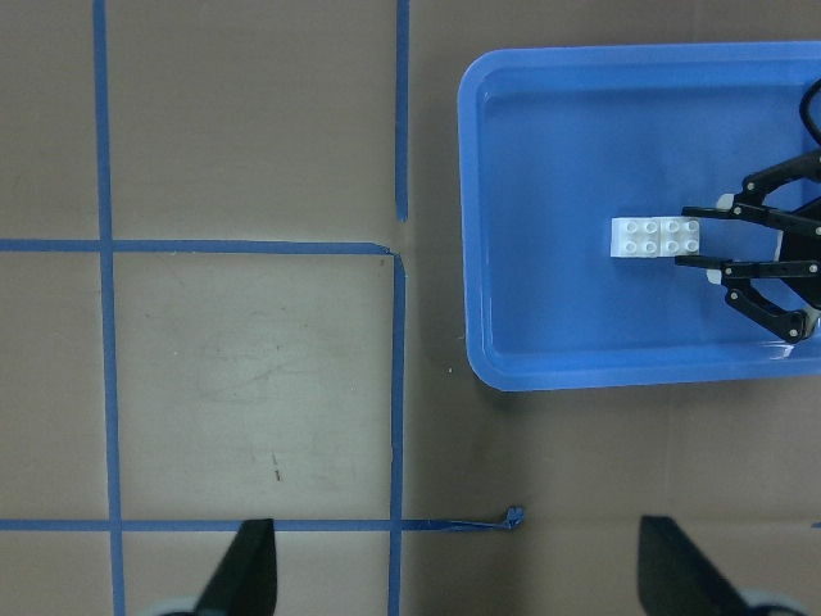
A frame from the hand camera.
Operator: Left or right of the gripper: the tray at (580,137)?
Robot: right
Operator: My hand camera: how far up or down to the tray at (580,137) from my aim in millimeters? No need to be exact. Leave out the unit. Count down as positive.
Robot: -164
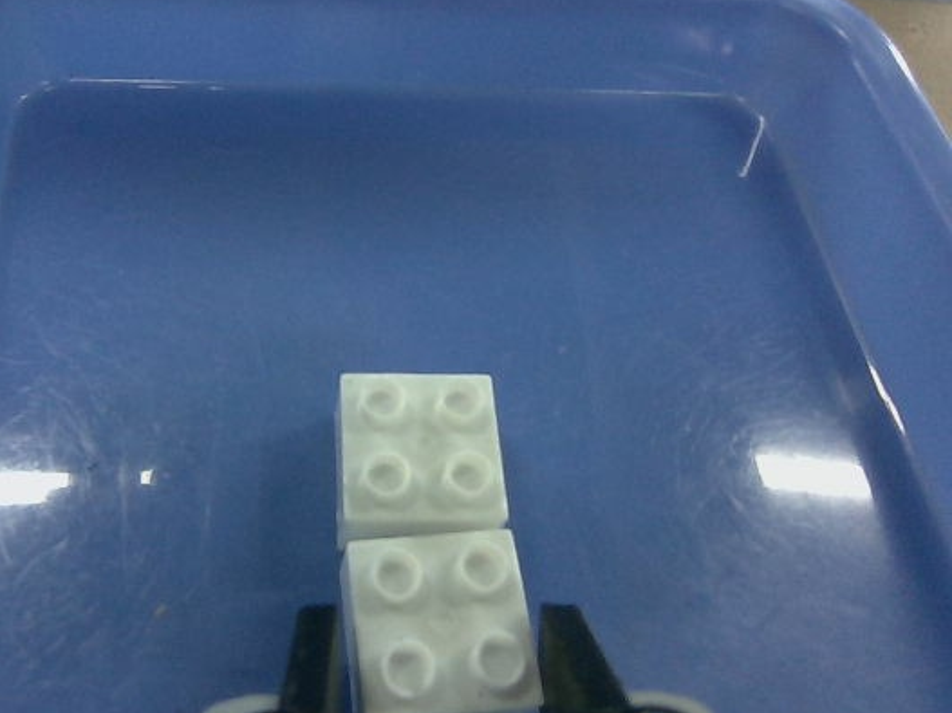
Operator: Left or right of the gripper: the tray at (154,186)?
Robot: left
Operator: My hand camera: how far up or down to the tray at (154,186) from my aim in millimeters? No need to be exact. Leave out the unit. Use signs: + is down.
Robot: -97
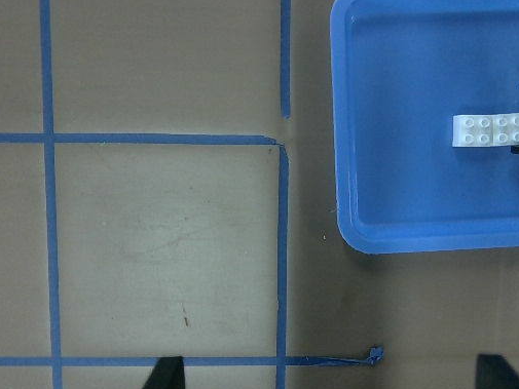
Operator: Left or right of the gripper: the tray at (429,49)?
Robot: right
Operator: My hand camera: how far up or down to the tray at (429,49) from my aim in millimeters? No need to be exact. Leave out the unit. Use signs: + is down.
Robot: -167
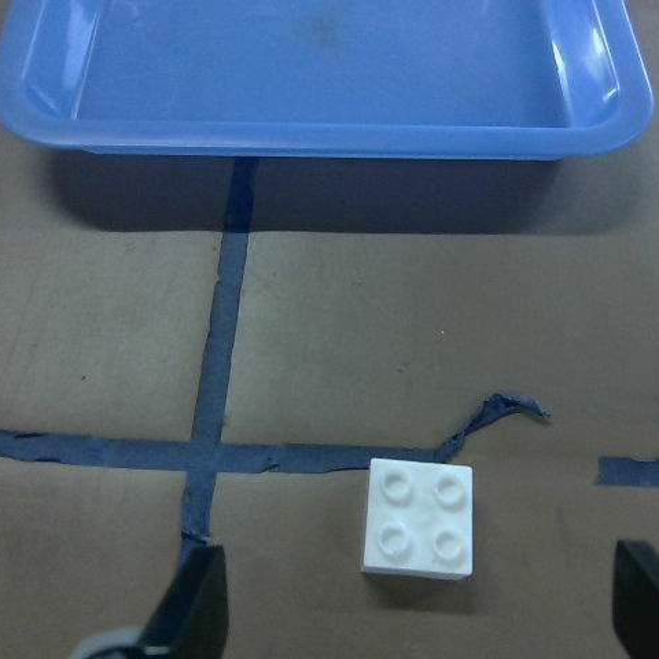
Operator: Left or right of the gripper: the tray at (337,78)?
Robot: left
Operator: My hand camera: how far up or down to the tray at (337,78) from my aim in millimeters? No need to be exact. Leave out the unit. Count down as positive.
Robot: -162
